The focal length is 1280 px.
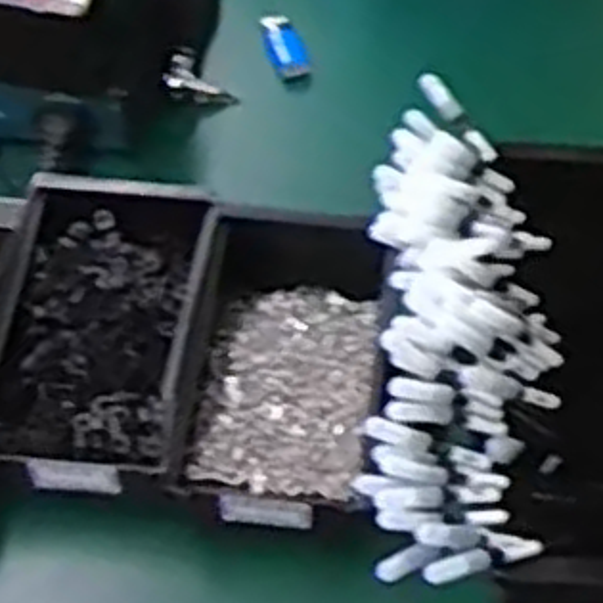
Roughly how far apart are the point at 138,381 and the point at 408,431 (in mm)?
176

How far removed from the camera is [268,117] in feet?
2.937

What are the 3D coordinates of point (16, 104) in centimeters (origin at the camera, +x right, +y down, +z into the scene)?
(-18.4, -12.7, 85.2)

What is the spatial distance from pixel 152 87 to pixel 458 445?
0.399 m

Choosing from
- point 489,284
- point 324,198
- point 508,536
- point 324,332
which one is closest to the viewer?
point 508,536

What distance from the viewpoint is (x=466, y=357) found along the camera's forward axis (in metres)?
0.587

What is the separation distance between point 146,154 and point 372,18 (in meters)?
0.220

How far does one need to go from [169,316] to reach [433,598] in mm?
204

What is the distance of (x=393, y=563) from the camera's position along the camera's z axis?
22.00 inches

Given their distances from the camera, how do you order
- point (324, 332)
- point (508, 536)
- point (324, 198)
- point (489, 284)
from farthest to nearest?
1. point (324, 198)
2. point (324, 332)
3. point (489, 284)
4. point (508, 536)

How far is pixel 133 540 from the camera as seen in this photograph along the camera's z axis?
662 millimetres

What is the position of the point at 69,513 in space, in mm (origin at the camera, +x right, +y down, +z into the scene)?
(-118, 109, 659)

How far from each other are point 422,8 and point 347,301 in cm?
33.3

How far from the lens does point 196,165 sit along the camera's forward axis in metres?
0.871

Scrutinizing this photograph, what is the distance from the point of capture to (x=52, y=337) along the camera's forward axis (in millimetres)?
693

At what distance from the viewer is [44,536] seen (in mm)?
658

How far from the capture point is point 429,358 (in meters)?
0.582

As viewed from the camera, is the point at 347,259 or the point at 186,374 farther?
the point at 347,259

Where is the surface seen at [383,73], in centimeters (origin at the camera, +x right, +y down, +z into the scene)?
(6.0, -16.5, 93.5)

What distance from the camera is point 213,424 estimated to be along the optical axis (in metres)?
0.670

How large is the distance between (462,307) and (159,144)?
353 mm

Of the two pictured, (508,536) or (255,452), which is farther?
(255,452)

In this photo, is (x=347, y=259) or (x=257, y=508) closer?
(x=257, y=508)
